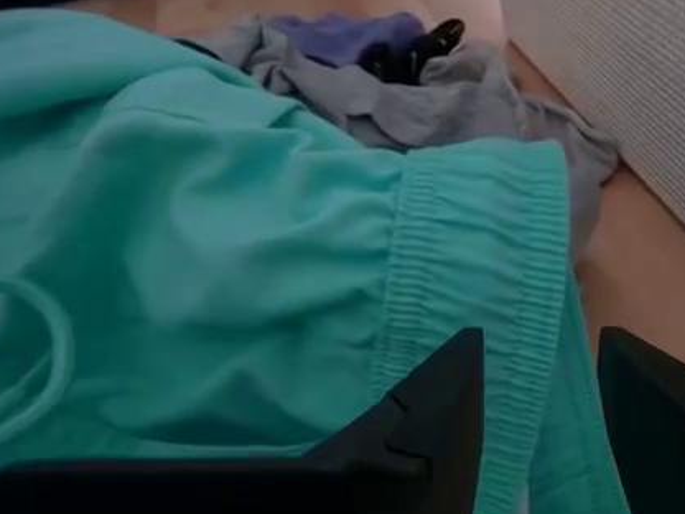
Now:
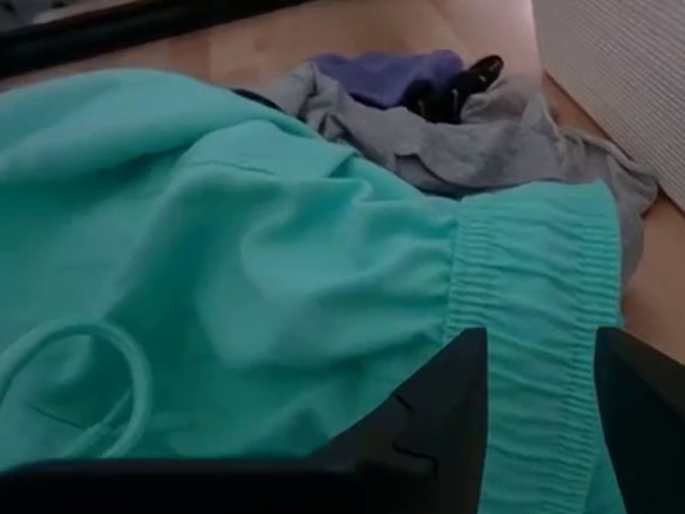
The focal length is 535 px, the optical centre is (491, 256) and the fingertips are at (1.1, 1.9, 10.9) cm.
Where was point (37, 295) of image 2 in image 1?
out of view
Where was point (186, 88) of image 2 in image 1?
[113, 31]
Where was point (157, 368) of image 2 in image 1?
[79, 328]
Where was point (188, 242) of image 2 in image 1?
[113, 193]
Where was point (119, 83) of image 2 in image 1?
[36, 23]
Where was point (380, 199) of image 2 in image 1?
[320, 150]
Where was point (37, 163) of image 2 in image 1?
out of view
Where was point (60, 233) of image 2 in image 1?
out of view
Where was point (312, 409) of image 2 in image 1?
[250, 370]
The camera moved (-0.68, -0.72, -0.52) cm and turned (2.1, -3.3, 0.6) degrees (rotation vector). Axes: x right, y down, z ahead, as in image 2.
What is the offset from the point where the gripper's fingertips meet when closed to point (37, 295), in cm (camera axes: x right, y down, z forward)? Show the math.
Match in image 1: out of view, so can't triangulate
Depth by eye ≈ 17.9 cm
Right of the camera ≈ -15.4 cm
Down from the camera ≈ 1.3 cm
From the fingertips = (right, down, depth) - fingertips = (-15.4, 1.3, 17.9) - (1.1, 1.9, 10.9) = (-16.5, -0.6, 7.0) cm
If I closed now, would that point be between the fingertips? no
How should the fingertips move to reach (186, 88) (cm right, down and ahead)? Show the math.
Match in image 1: (113, 31)
Lens distortion: small, but the shift is too small to rely on once the turn is undone
Depth by eye ≈ 20.3 cm
Right of the camera ≈ -11.7 cm
Down from the camera ≈ -6.5 cm
From the fingertips = (right, down, depth) - fingertips = (-11.7, -6.5, 20.3) - (1.1, 1.9, 10.9) = (-12.8, -8.4, 9.4) cm
If I closed now, would that point be between the fingertips? no
